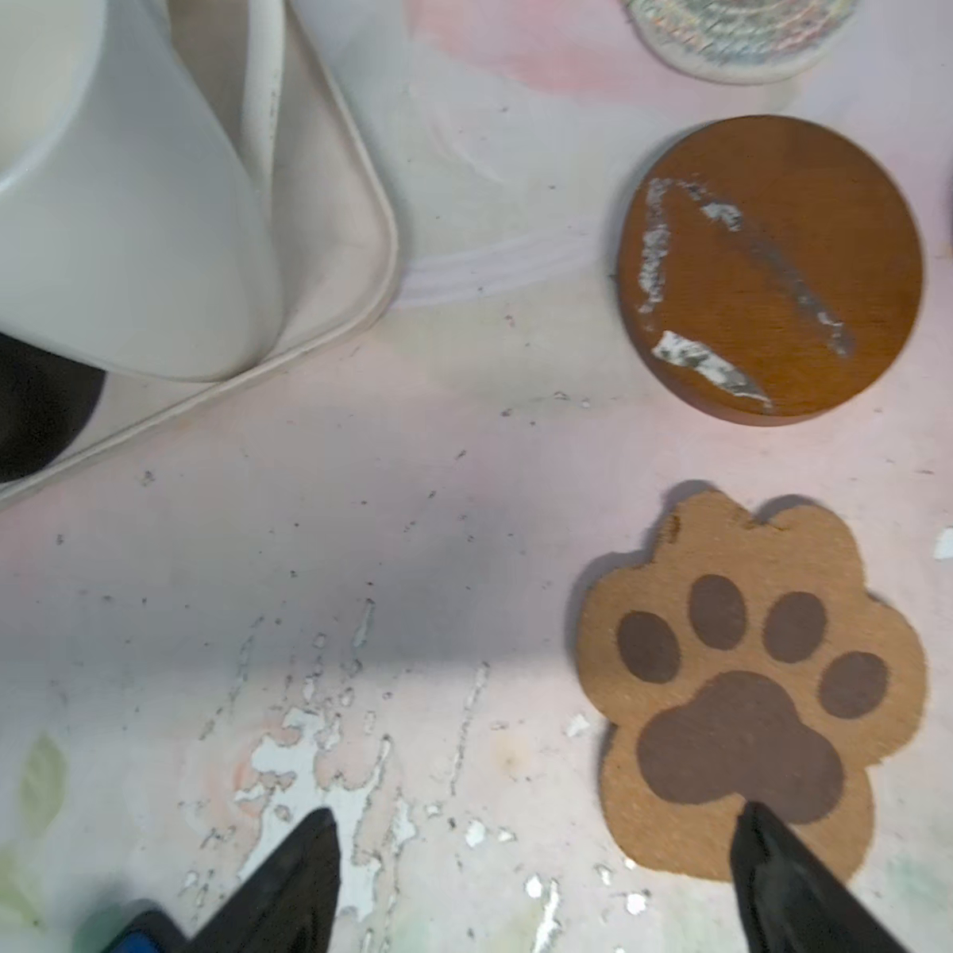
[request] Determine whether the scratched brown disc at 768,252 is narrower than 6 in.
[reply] yes
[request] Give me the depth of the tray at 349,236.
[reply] about 7.9 in
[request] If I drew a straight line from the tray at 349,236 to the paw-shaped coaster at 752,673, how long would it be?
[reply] about 8.1 in
